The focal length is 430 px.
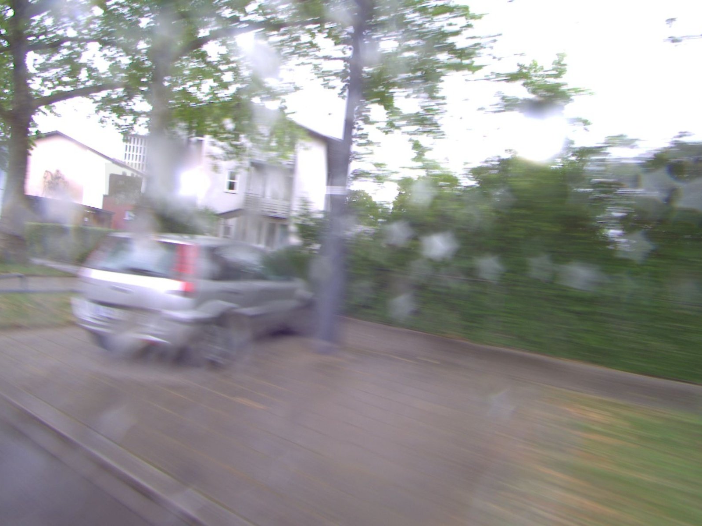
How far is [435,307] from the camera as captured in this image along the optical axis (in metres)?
9.43

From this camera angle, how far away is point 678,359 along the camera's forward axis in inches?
270

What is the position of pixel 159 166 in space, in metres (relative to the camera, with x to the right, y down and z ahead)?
(-4.01, -1.94, 9.32)

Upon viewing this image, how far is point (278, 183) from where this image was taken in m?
27.5

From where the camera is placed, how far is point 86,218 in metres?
28.6

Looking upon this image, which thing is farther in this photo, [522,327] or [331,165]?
[522,327]

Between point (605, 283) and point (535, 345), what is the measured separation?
1645mm

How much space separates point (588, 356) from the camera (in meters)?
7.56

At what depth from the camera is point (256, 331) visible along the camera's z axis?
6189 mm

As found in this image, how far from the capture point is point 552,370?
6.78m

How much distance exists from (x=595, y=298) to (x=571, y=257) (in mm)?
889

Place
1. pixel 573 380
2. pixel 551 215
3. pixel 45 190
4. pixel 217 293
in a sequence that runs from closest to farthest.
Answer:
pixel 217 293
pixel 573 380
pixel 551 215
pixel 45 190

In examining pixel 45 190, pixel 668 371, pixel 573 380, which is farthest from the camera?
pixel 45 190

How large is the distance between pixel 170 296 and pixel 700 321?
788 cm

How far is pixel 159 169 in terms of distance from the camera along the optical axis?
9.30 metres

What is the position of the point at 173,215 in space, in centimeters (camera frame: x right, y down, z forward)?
(-672, -175, 1681)

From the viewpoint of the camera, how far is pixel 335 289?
6.28 m

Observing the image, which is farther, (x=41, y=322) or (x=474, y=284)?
(x=474, y=284)

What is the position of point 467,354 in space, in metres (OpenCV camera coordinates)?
(2.03, 1.54, 7.41)

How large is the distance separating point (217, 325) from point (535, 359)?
5.61 metres

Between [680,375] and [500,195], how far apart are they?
434 cm

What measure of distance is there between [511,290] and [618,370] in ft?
7.42
